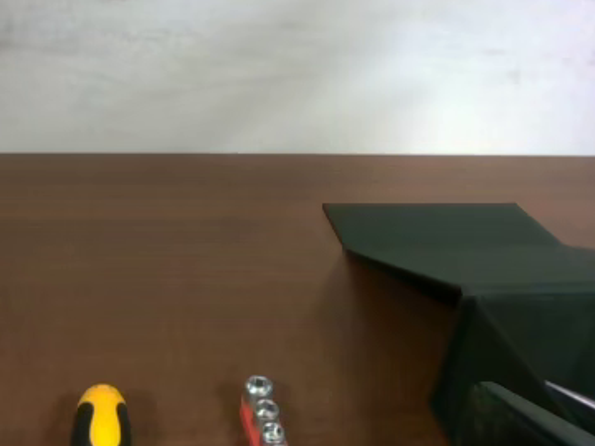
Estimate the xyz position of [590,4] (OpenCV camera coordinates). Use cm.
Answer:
(31.4, -23.8, 63.6)

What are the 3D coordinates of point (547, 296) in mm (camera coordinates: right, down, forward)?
(130, 39, 306)

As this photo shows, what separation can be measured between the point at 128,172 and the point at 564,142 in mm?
537

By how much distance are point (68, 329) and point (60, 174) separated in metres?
0.245

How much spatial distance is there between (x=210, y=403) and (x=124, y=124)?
370mm

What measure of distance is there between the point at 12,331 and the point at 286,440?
191 millimetres

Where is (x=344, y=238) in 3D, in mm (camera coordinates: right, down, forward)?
(39, 14, 487)

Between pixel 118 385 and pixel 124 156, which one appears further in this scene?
pixel 124 156

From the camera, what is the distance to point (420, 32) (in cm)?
60.6

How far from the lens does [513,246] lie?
514 mm

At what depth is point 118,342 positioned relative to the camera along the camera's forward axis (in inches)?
13.26

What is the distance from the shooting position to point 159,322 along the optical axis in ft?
1.177

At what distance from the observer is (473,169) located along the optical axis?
663 millimetres

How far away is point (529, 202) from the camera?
23.70 inches

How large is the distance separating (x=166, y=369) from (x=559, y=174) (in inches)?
21.47

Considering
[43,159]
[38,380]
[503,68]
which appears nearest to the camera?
[38,380]

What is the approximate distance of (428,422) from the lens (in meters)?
0.323

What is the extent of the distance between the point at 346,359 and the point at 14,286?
0.242m

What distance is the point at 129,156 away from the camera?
1.922 ft

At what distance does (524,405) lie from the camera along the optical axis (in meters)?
0.087

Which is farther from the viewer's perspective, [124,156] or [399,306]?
[124,156]

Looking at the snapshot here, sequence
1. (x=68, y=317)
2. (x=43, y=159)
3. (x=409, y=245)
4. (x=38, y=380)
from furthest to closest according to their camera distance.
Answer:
(x=43, y=159), (x=409, y=245), (x=68, y=317), (x=38, y=380)

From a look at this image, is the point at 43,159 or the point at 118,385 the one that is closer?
the point at 118,385
